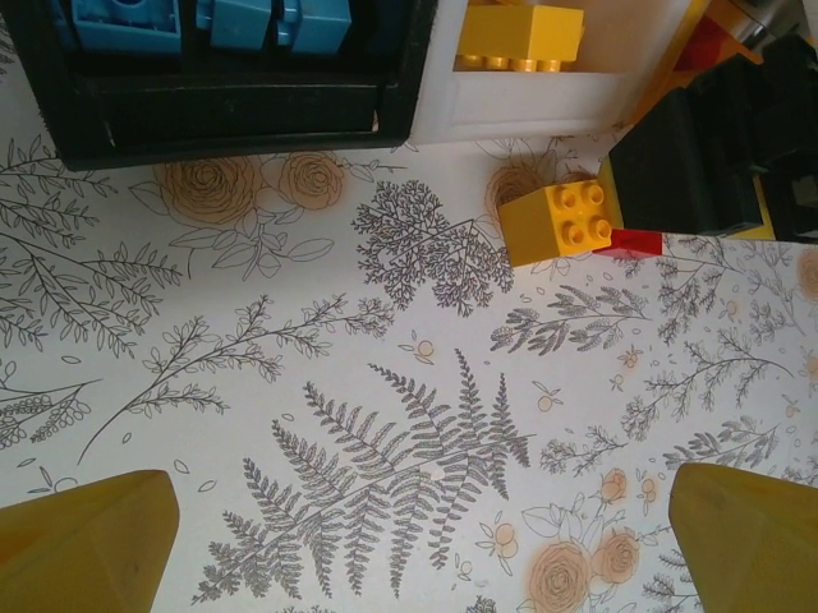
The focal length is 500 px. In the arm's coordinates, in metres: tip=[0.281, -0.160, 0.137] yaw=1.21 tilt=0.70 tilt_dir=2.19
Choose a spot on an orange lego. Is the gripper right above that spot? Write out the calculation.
Orange lego: at (560, 220)
Going straight down, the gripper lands at: (295, 421)
Error right in the picture ≈ 0.107 m
Error up in the picture ≈ 0.085 m
Picture right, in the arm's axes = (cos(yaw), sin(yaw)) = (cos(1.21), sin(1.21)) = (0.353, 0.936)
Picture up, in the arm's axes = (-sin(yaw), cos(yaw)) = (-0.936, 0.353)
Move = error right × picture right + error up × picture up = 0.107 × (0.353, 0.936) + 0.085 × (-0.936, 0.353) = (-0.042, 0.130) m
Target = tip + move = (0.281, -0.160) + (-0.042, 0.130) = (0.239, -0.030) m
Length of the move = √((-0.042)² + 0.130²) = 0.137 m
Lined up (within 0.02 m)? 0.137 ≥ 0.02, so no
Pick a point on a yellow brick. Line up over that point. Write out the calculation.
Yellow brick: at (518, 32)
Going straight down, the gripper lands at: (295, 421)
Error right in the picture ≈ 0.075 m
Error up in the picture ≈ 0.155 m
Picture right, in the arm's axes = (cos(yaw), sin(yaw)) = (cos(1.21), sin(1.21)) = (0.353, 0.936)
Picture up, in the arm's axes = (-sin(yaw), cos(yaw)) = (-0.936, 0.353)
Move = error right × picture right + error up × picture up = 0.075 × (0.353, 0.936) + 0.155 × (-0.936, 0.353) = (-0.119, 0.125) m
Target = tip + move = (0.281, -0.160) + (-0.119, 0.125) = (0.162, -0.035) m
Length of the move = √((-0.119)² + 0.125²) = 0.173 m
Lined up before moving (within 0.02 m)? 0.173 ≥ 0.02, so no
